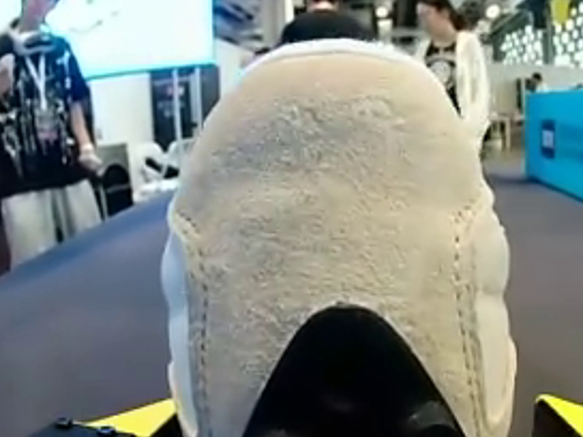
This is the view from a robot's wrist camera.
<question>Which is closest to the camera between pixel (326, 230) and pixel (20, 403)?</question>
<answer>Pixel (326, 230) sits closer.</answer>
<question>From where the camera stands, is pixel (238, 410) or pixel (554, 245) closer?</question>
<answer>Pixel (238, 410).</answer>
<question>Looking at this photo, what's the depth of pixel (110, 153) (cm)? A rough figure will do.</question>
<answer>Estimated at 341 centimeters.</answer>
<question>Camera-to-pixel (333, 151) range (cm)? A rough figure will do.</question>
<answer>8 centimeters or so.</answer>
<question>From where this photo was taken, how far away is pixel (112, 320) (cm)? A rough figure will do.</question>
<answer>The depth is 27 centimeters.</answer>
